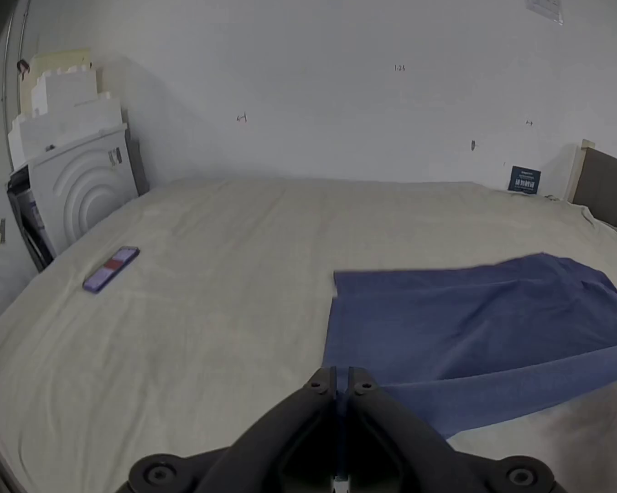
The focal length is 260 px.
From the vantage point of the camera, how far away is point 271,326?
14.22 inches

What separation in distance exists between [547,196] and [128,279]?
5.090ft

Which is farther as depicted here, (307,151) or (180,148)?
(180,148)

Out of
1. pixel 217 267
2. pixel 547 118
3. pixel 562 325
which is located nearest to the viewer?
pixel 562 325

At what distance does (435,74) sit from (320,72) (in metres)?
0.451

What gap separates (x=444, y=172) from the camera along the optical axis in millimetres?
971

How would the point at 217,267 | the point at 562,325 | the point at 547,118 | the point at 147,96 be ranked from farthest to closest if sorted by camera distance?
1. the point at 147,96
2. the point at 547,118
3. the point at 217,267
4. the point at 562,325

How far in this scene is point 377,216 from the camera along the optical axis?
0.660 m

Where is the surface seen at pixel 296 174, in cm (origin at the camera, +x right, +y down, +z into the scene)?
(-5.8, -31.5, 110.2)

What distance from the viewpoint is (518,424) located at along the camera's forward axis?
184 mm

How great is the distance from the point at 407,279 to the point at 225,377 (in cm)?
32.9

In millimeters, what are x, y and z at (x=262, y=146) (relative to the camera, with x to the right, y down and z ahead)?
(-207, -432, 1064)

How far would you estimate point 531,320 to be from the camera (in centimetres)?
30.1

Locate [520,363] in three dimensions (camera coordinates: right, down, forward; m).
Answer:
(0.280, 0.158, 0.241)

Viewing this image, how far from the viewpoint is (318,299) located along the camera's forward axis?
0.402m

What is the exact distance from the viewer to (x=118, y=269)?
510 mm

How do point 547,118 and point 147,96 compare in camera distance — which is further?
point 147,96

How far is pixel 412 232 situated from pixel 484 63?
2.779 ft

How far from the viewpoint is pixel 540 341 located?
26.1 cm

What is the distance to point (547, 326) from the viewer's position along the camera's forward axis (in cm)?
28.2

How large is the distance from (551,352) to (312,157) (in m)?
1.027

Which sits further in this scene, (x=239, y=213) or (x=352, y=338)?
(x=239, y=213)

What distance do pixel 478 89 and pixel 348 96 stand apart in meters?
0.539
